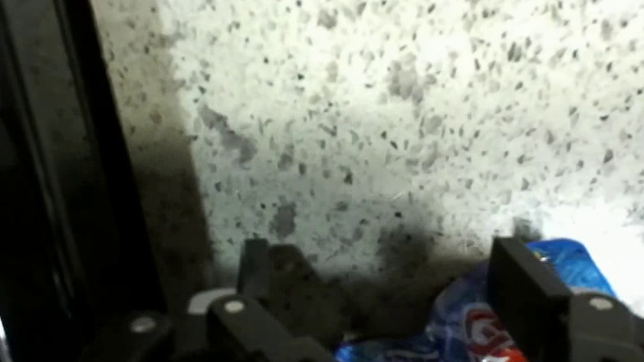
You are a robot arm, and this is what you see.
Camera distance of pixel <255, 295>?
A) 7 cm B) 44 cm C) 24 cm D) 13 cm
D) 13 cm
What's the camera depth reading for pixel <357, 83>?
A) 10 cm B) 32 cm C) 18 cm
C) 18 cm
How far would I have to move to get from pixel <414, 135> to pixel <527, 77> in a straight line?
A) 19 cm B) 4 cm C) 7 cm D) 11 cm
B) 4 cm
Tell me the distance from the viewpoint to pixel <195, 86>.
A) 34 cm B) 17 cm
B) 17 cm
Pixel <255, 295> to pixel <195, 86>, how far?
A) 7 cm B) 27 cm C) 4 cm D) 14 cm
A) 7 cm
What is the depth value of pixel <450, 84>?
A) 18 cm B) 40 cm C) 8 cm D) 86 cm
A) 18 cm
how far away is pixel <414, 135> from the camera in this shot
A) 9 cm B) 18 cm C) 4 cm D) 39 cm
B) 18 cm
